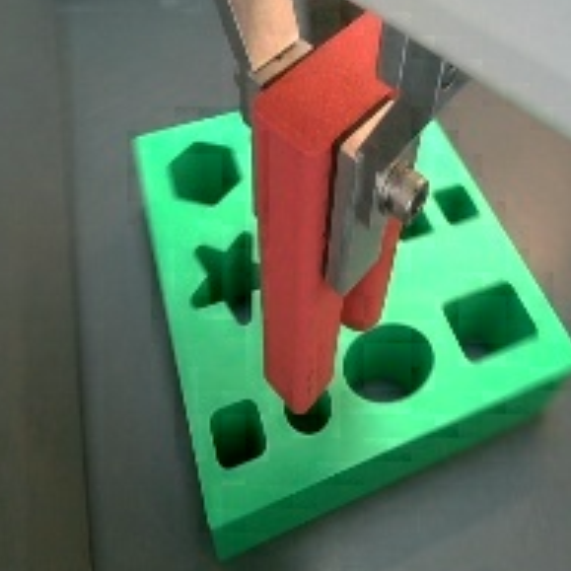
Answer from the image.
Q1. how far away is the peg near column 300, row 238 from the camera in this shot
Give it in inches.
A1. Estimated at 5.1 inches.

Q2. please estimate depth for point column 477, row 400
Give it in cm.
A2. Looks like 25.9 centimetres.

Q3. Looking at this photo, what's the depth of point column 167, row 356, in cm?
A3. Roughly 31.8 centimetres.

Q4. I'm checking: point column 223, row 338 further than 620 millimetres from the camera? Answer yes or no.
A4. No.

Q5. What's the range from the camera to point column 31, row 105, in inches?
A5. Its depth is about 15.4 inches.

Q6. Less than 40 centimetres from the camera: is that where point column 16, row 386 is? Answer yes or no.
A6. Yes.

